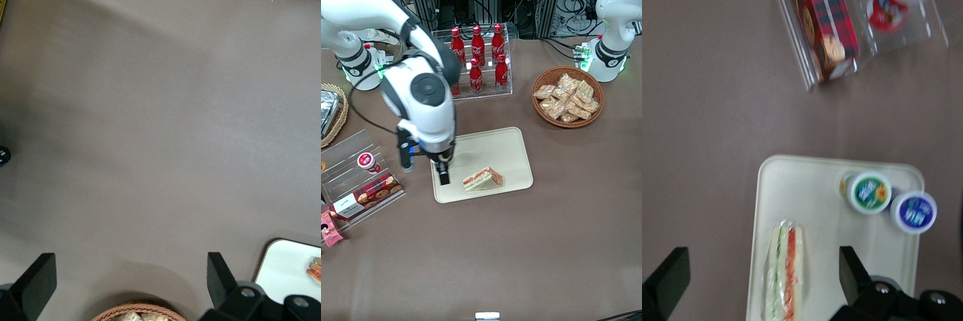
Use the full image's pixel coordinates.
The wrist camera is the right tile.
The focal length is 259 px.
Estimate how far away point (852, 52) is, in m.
0.31
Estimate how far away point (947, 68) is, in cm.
41.6
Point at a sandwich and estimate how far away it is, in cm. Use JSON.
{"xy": [786, 271], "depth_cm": 37.1}
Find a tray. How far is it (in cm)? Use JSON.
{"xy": [813, 184], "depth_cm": 42.3}
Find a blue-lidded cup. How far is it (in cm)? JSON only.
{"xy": [913, 212], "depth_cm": 33.8}
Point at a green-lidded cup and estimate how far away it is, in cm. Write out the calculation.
Pixel: (870, 193)
Edges: (868, 171), (868, 214)
Size in pixels = 214 - 171 = 43 px
Physical size ≈ 5.7 cm
Depth = focal length · physical size / size in pixels = 259 · 5.7 / 43 = 34.3 cm
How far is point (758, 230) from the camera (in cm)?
42.6
